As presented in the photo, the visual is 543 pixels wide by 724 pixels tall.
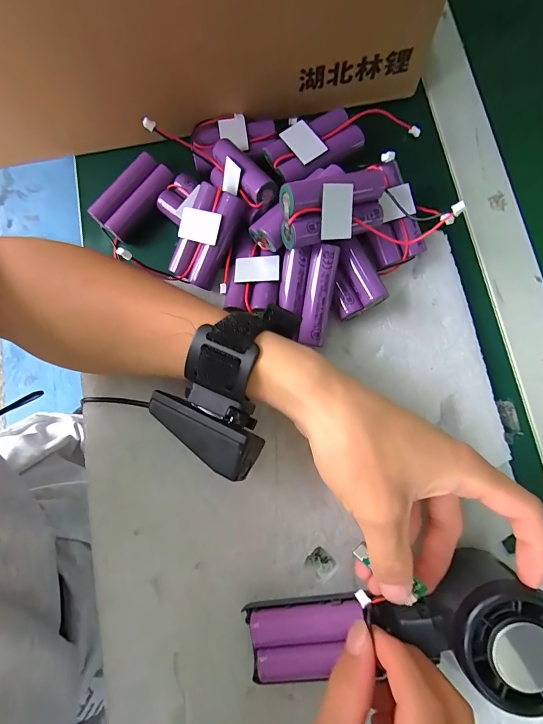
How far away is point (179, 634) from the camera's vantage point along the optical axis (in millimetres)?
219

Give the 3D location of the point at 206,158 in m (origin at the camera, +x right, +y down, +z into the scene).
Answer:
(-0.049, -0.154, 0.267)

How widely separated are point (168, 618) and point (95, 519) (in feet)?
0.256

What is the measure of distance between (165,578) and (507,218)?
1.162 ft

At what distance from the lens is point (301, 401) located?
172 mm

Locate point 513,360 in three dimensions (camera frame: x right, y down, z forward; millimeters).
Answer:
(173, -1, 252)

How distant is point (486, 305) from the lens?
25.2 cm

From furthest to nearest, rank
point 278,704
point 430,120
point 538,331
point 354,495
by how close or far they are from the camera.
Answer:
point 430,120, point 538,331, point 278,704, point 354,495

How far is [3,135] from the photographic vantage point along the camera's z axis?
0.273 m

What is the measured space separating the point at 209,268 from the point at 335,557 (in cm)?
21.2

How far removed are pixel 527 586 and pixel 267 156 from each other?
297mm

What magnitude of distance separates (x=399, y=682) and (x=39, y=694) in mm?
221

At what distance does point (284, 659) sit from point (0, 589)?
180 millimetres

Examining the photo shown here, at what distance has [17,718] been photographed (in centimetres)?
20.7

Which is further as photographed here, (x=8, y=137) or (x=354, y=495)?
(x=8, y=137)

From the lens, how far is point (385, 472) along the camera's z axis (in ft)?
0.523

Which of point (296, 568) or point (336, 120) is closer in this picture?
point (296, 568)

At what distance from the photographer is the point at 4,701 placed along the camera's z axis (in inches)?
8.05

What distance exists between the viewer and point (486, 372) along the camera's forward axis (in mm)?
242

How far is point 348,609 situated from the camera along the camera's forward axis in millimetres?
199

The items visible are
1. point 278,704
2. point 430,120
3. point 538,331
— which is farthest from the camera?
point 430,120

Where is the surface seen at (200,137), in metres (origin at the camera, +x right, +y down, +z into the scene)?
(-0.056, -0.175, 0.276)

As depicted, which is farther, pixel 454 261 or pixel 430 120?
pixel 430 120
